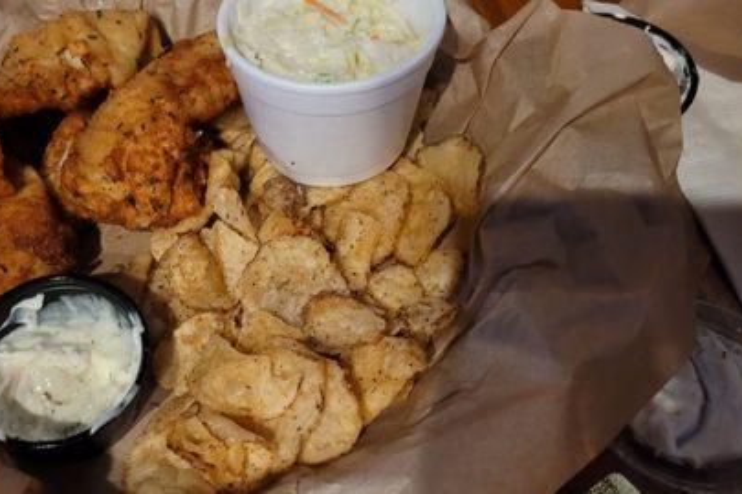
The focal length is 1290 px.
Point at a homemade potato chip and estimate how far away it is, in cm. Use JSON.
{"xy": [299, 407], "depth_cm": 40.1}
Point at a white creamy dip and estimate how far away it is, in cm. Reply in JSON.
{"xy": [54, 368], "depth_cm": 41.8}
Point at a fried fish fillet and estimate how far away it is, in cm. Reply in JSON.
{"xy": [22, 202], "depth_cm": 45.7}
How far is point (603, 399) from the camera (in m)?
0.371
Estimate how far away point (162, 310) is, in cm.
46.1
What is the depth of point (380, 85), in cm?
41.6
